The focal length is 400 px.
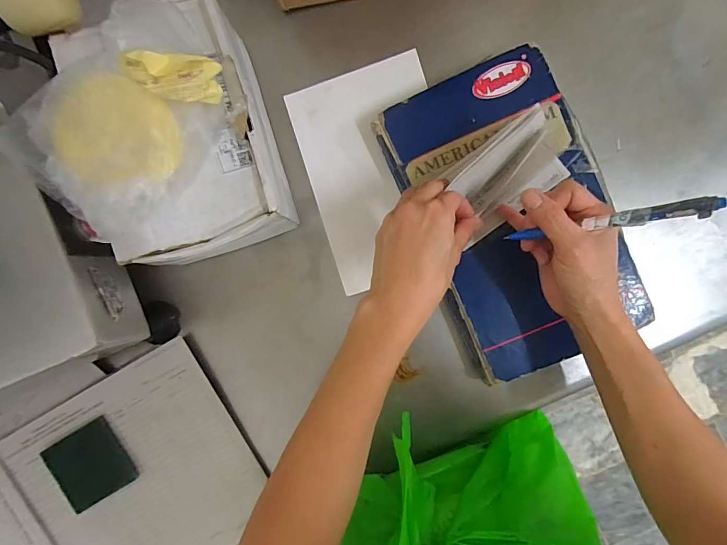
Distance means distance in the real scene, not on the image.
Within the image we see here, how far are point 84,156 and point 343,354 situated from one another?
9.54 inches

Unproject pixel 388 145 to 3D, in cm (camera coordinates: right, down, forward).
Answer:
(2.4, -11.9, 37.4)

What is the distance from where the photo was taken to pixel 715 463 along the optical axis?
0.878 ft

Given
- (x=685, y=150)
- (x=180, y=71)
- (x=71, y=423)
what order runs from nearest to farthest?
(x=180, y=71) → (x=685, y=150) → (x=71, y=423)

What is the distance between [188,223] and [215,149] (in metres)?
0.07

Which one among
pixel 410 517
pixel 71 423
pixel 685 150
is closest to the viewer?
pixel 410 517

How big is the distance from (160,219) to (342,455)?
0.764 ft

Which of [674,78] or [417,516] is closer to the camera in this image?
[417,516]

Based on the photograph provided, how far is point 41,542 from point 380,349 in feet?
1.48

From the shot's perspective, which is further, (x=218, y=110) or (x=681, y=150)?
(x=681, y=150)

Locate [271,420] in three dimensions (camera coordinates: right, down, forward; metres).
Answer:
(-0.095, 0.154, 0.417)

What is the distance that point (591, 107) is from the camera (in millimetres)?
382

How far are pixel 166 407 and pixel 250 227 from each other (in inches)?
8.84

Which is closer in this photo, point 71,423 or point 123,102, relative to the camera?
point 123,102

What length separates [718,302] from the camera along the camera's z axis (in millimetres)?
388

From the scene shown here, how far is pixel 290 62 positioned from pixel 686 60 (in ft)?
1.25

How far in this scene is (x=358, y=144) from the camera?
0.40 m

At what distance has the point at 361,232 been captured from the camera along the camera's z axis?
39.8 centimetres

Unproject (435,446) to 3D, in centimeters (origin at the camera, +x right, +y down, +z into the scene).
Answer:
(7.8, 18.7, 43.1)

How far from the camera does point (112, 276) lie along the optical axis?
361 millimetres

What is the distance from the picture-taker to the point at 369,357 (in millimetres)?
276

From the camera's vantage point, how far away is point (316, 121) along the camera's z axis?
1.333ft

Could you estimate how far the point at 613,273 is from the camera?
0.30 meters
